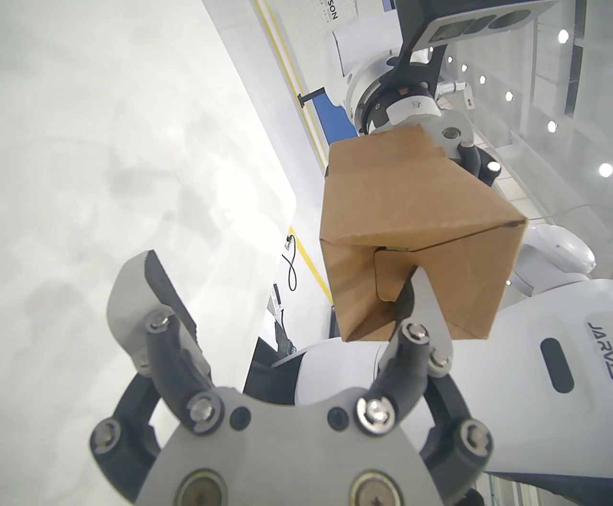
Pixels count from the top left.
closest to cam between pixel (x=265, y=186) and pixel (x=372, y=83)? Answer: Pixel (x=372, y=83)
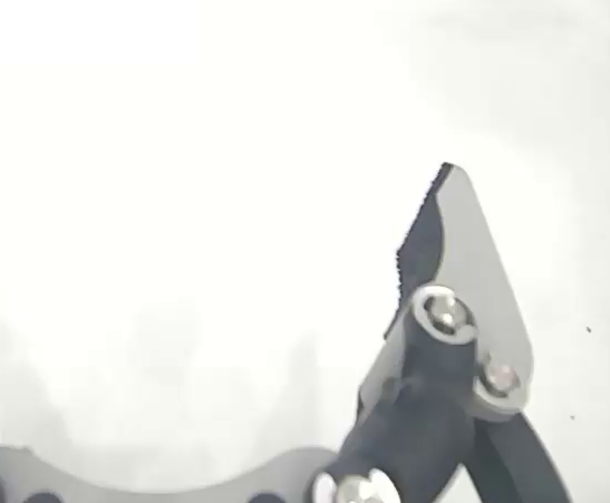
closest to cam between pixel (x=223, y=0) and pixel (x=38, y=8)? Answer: Pixel (x=38, y=8)
